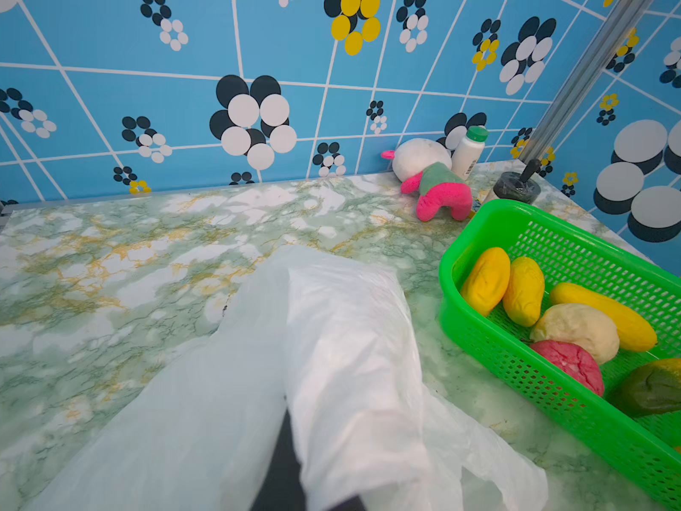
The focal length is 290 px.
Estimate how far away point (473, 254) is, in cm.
43.2
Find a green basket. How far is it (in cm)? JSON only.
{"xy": [575, 258], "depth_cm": 42.2}
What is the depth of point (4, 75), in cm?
39.0
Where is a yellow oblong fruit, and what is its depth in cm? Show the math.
Position in the image: (527, 284)
Opposite edges: (518, 324), (530, 258)
Size in the image = √((530 − 518)² + (324 − 258)²) = 67 px
True size ≈ 10.0 cm
Distance = focal length × true size ÷ size in the image = 290 × 10.0 ÷ 67 = 43.3 cm
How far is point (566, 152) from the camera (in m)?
0.70
